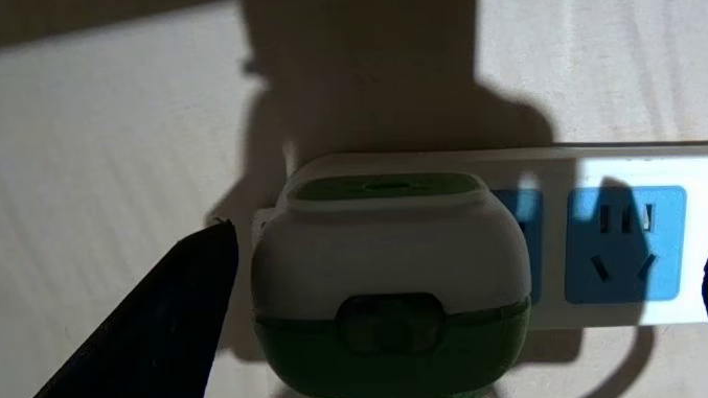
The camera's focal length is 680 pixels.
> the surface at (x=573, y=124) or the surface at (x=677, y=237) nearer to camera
the surface at (x=677, y=237)
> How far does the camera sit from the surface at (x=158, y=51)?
approx. 21.6 centimeters
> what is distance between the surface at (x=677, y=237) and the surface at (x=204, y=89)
approx. 14.6 centimeters
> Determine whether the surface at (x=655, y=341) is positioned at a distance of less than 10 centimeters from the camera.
no
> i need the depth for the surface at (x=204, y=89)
approx. 21.7 centimeters
